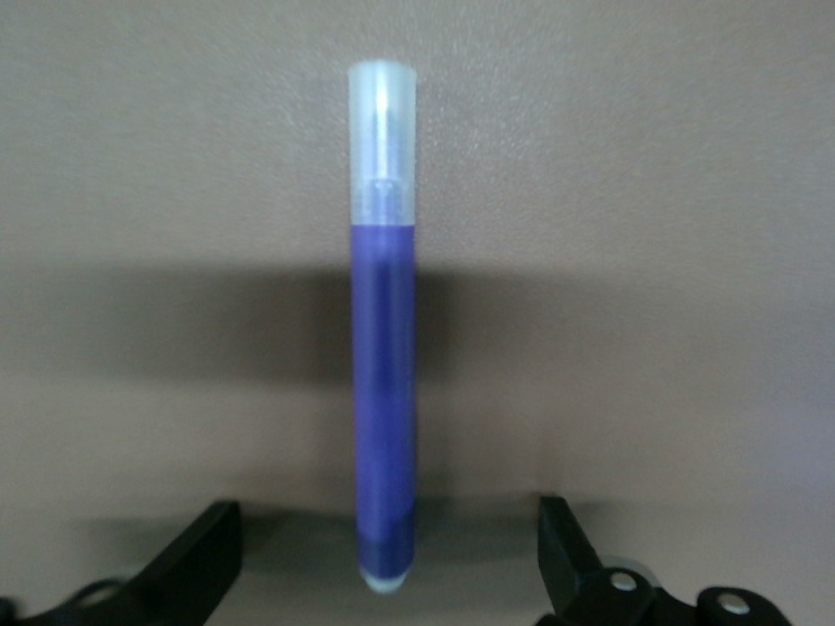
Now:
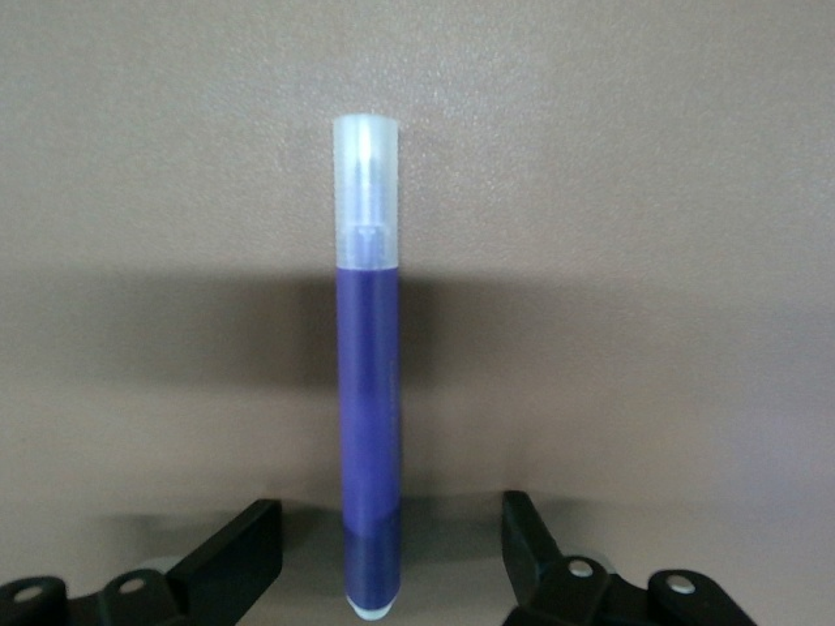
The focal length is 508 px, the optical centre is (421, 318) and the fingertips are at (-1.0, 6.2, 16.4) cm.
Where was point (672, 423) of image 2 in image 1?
[701, 419]
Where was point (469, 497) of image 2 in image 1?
[489, 498]
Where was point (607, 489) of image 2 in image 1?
[636, 491]
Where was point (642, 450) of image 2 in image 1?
[672, 448]
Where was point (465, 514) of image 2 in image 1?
[485, 516]
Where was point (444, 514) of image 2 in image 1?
[462, 515]
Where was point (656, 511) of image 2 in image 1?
[689, 513]
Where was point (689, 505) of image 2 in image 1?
[722, 506]
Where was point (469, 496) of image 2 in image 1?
[489, 497]
